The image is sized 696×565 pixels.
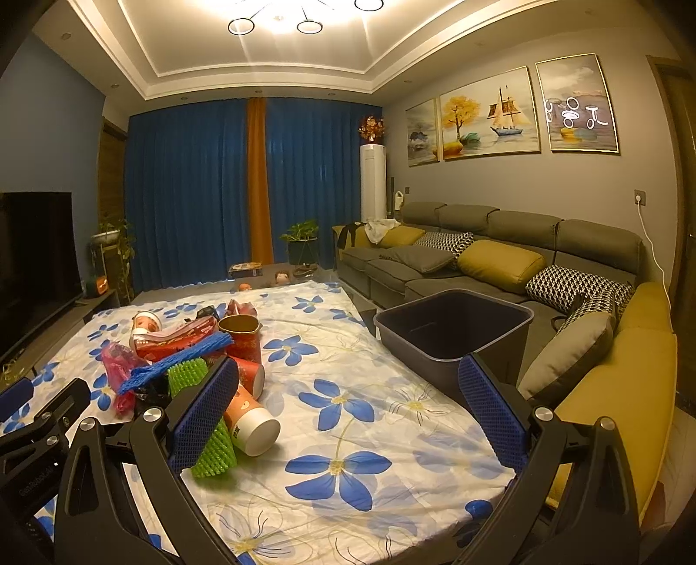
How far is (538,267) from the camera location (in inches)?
52.73

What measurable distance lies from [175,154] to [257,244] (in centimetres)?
164.5

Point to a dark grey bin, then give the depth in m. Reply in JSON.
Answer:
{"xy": [452, 330], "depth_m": 0.544}

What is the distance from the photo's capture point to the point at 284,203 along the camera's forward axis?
323.7 centimetres

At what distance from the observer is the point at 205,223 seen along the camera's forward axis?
9.668ft

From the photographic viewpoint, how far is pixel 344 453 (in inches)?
9.75

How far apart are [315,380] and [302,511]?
0.707 feet

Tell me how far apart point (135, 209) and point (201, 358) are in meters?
3.51

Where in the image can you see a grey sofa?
[435, 287]

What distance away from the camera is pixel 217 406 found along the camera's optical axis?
89mm

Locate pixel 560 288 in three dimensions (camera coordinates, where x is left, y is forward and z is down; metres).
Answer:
(-1.117, 1.070, 0.022)

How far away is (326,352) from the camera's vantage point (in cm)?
46.0

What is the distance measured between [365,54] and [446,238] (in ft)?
7.43

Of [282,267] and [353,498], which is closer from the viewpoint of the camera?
[353,498]

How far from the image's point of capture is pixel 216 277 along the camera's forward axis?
3152 millimetres

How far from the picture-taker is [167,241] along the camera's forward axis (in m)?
2.80

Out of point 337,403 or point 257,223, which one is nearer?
point 337,403

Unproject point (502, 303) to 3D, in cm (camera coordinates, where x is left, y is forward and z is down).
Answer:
(-27.6, 41.7, 3.3)
